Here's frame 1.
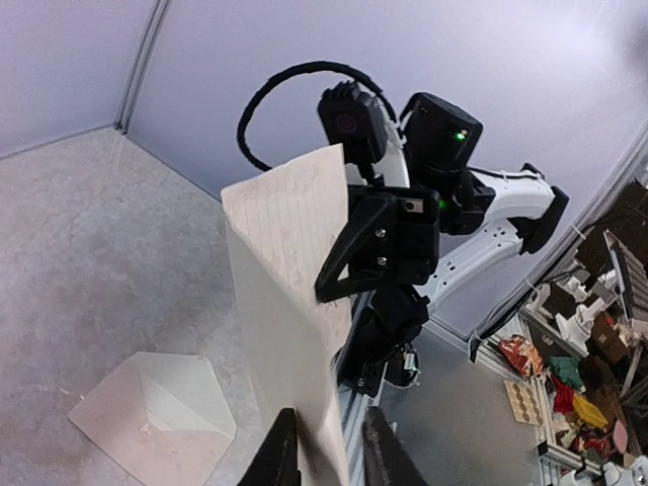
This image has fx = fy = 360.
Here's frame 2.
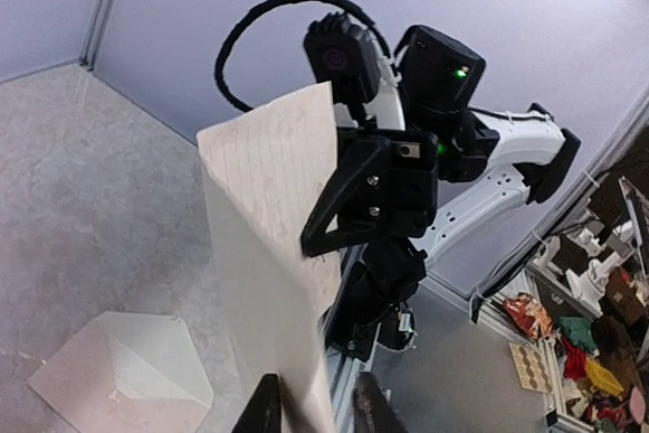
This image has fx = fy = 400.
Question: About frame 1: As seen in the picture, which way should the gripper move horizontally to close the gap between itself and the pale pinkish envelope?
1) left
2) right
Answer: 1

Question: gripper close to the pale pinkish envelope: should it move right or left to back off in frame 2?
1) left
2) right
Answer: 2

